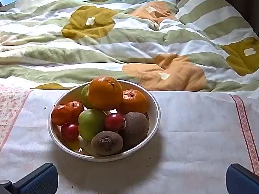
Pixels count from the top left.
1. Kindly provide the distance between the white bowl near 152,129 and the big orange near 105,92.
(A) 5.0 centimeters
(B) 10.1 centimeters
B
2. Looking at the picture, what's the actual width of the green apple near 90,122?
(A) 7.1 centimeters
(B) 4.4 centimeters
B
